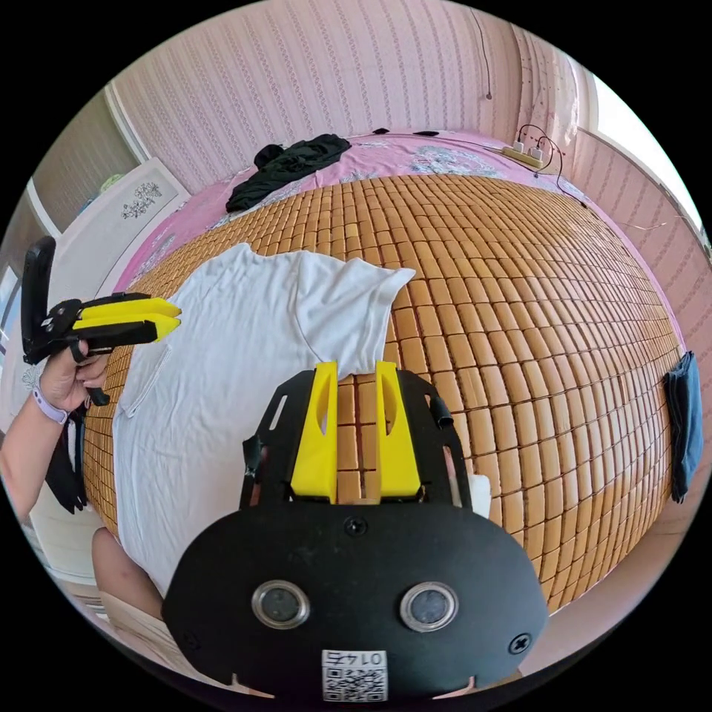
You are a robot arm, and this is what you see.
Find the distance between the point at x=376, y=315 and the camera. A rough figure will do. 20 cm
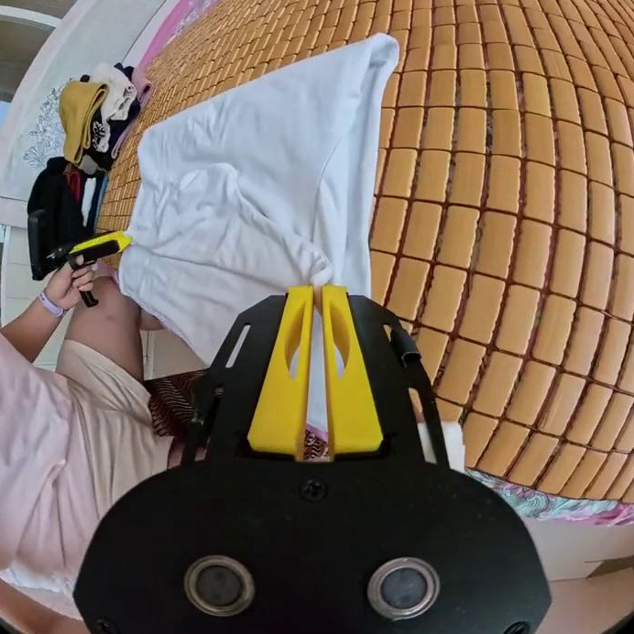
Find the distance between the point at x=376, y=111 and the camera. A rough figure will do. 14 cm
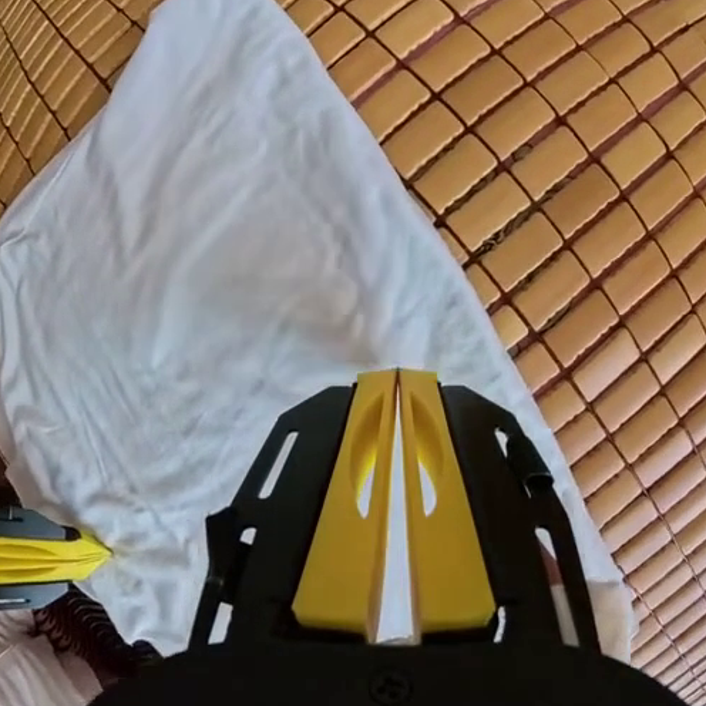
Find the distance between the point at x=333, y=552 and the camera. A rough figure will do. 7 cm
